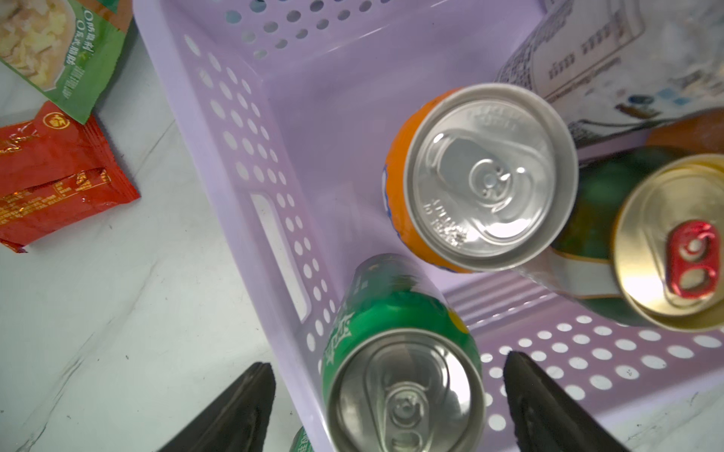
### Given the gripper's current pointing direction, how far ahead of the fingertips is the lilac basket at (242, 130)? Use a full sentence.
The remaining forward travel before the fingers are even with the lilac basket at (242, 130) is 8 cm.

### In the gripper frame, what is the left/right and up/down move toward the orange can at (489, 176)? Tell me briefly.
You'd move 4 cm right and 7 cm up.

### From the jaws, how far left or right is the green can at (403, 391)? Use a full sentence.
Taken left-right from the claw, the green can at (403, 391) is located 1 cm right.

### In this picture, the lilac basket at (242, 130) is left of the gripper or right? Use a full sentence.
Compared with the jaws, the lilac basket at (242, 130) is off to the left.

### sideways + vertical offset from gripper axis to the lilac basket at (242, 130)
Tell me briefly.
Shift 7 cm left and 7 cm up.

